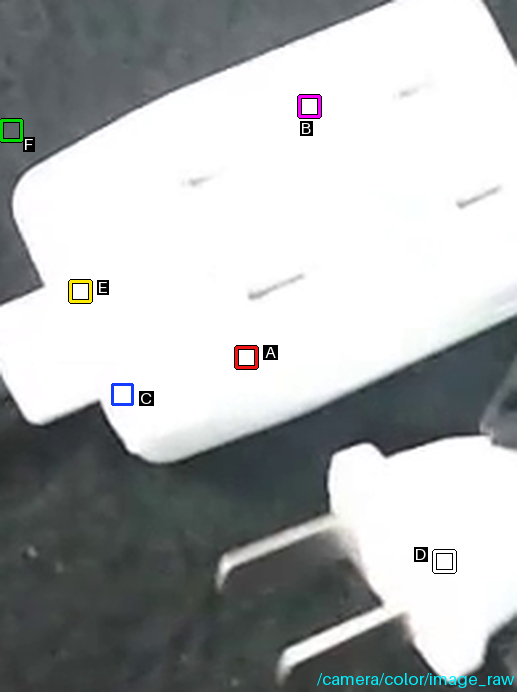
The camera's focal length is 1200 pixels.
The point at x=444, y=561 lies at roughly 108 mm from the camera.
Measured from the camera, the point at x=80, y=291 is 110 mm away.
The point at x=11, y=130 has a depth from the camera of 130 mm.
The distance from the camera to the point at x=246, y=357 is 109 mm.
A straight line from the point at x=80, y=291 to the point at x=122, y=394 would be 10 mm long.
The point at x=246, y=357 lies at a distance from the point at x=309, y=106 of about 23 mm.
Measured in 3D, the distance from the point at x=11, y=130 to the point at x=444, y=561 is 63 mm.
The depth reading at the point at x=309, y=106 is 112 mm.
